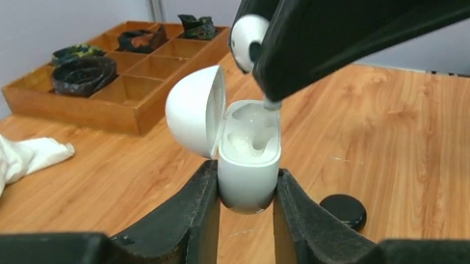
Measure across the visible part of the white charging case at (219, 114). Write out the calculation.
Actual size ≈ 4.8 cm
Endpoints: (189, 74), (274, 188)
Size in the image = √((274 - 189)² + (188 - 74)²) = 142 px
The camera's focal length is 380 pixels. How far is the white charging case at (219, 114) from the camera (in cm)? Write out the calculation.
Depth = focal length · actual size / size in the image = 380 · 4.8 / 142 = 12.8 cm
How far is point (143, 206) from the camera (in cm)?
42.2
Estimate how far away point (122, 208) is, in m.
0.42
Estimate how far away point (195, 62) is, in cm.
66.0
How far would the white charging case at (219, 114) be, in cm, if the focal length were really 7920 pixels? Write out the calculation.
Depth = focal length · actual size / size in the image = 7920 · 4.8 / 142 = 267.7 cm
